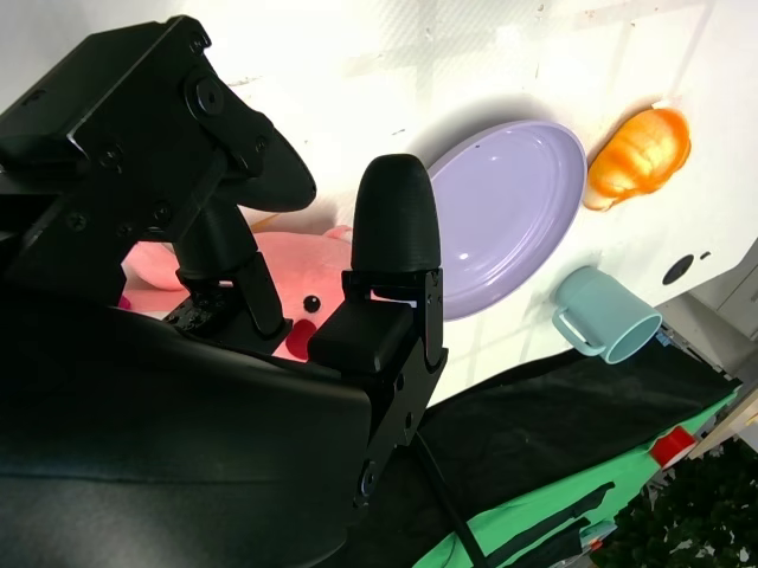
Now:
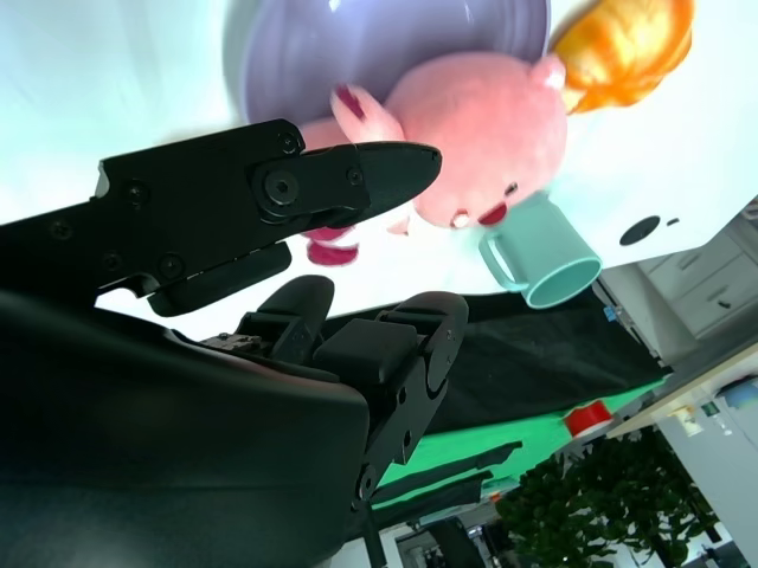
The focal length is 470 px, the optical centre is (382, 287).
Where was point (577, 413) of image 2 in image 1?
[660, 443]
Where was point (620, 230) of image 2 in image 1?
[661, 274]
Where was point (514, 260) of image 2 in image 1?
[586, 328]
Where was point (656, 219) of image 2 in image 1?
[690, 257]
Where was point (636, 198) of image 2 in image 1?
[669, 247]
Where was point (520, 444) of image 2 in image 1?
[612, 484]
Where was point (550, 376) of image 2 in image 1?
[624, 412]
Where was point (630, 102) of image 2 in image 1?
[652, 190]
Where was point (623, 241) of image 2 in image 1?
[665, 281]
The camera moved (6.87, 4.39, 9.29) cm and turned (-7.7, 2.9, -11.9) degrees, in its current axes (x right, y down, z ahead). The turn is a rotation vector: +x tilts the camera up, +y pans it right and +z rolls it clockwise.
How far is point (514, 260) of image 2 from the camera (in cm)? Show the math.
Match in image 1: (586, 328)
Lens distortion: small
Without the rotation = (586, 328) rotated by (7.7, -2.9, 11.9) degrees = (551, 303)
Parallax in y = 303 - 260 = 43 px
Pixels from centre = 303 - 287 = 16 px
Depth = (focal length * move down - pixels from centre * move ahead) / parallax = (470 * 4.39 - 16 * 9.29) / 43 = (2063.3 - 148.64) / 43 = 1914.66 / 43 = 44.5 cm
